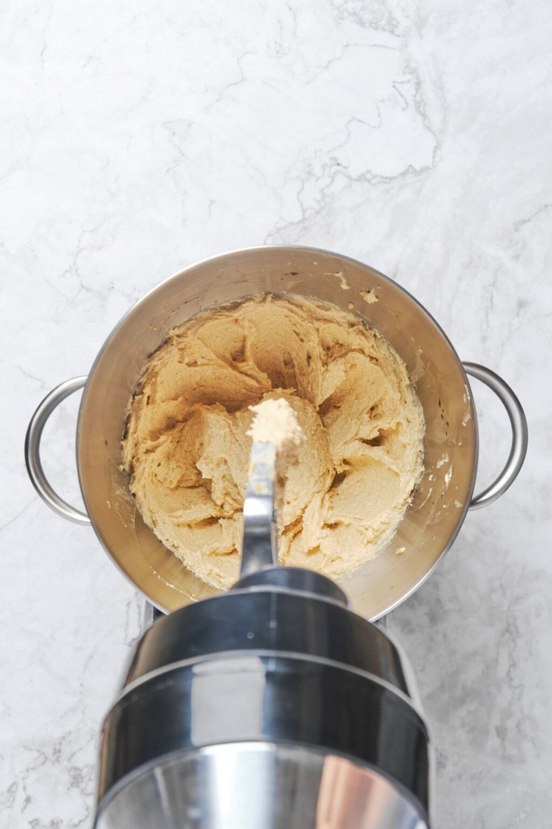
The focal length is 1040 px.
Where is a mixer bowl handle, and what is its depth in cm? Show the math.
Pixel: (516, 434)
Endpoints: (494, 372), (504, 491)
Size in pixels = √((504 - 494)² + (491 - 372)²) = 119 px
Physical size ≈ 7.2 cm
Distance from the camera = focal length × physical size / size in pixels = 1040 × 7.2 / 119 = 62.9 cm
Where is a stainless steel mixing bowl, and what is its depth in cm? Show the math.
Pixel: (324, 284)
Endpoints: (30, 425), (522, 417)
Size in pixels = √((522 - 30)² + (425 - 417)²) = 492 px
Physical size ≈ 29.3 cm
Distance from the camera = focal length × physical size / size in pixels = 1040 × 29.3 / 492 = 61.9 cm
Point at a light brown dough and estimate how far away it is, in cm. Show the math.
Pixel: (329, 417)
Endpoints: (122, 442), (423, 427)
Size in pixels = √((423 - 122)² + (442 - 427)²) = 301 px
Physical size ≈ 19.1 cm
Distance from the camera = focal length × physical size / size in pixels = 1040 × 19.1 / 301 = 66.0 cm
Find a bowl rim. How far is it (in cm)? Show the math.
Pixel: (281, 248)
Endpoints: (102, 344), (476, 453)
Size in pixels = √((476 - 102)² + (453 - 344)²) = 390 px
Physical size ≈ 22.2 cm
Distance from the camera = focal length × physical size / size in pixels = 1040 × 22.2 / 390 = 59.2 cm
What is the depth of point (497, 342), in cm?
72.8
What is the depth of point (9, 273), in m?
0.735
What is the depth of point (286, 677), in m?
0.435
